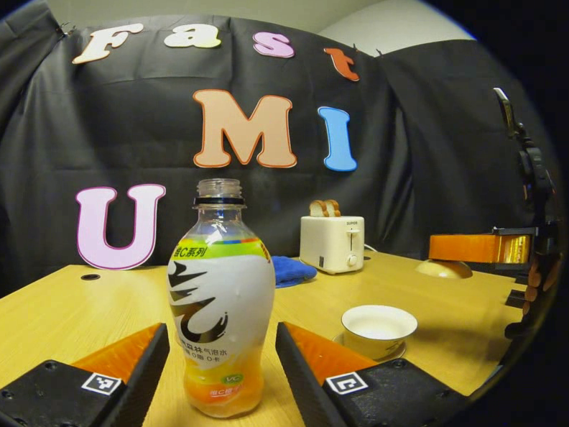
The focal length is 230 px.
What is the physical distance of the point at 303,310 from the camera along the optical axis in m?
0.359

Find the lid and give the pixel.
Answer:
[442,270]

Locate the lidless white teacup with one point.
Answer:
(379, 325)

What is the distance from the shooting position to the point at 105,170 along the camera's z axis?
52.5 cm

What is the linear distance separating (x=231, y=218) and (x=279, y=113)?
0.720m

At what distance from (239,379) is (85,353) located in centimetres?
21.1

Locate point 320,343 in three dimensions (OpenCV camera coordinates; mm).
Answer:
(25, 81, 111)

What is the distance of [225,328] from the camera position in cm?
9.8

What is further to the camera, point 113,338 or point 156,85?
point 156,85

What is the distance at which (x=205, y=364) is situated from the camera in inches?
3.91

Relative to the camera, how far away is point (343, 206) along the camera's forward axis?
2.853 feet

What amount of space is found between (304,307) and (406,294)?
225mm

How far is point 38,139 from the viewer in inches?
14.95

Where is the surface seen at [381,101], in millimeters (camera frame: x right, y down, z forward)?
(480, -561, 862)

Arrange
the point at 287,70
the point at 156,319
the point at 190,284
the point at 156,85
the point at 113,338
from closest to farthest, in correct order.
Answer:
the point at 190,284 → the point at 113,338 → the point at 156,319 → the point at 156,85 → the point at 287,70

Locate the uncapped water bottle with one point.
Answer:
[220,301]

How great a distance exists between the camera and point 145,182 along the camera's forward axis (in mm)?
582

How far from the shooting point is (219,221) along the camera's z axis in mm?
121

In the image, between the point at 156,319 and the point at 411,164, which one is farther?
the point at 411,164

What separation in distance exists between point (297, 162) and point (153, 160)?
466mm
